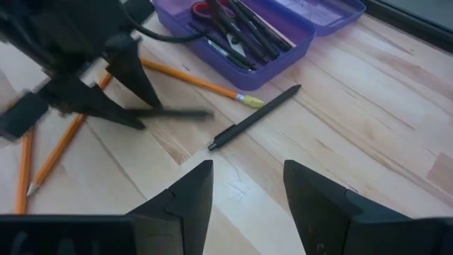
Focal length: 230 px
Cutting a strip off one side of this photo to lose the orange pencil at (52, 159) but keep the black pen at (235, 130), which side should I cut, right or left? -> Left
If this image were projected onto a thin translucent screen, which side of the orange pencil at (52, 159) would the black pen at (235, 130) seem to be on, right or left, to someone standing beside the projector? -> Right
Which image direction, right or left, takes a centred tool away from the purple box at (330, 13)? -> Left
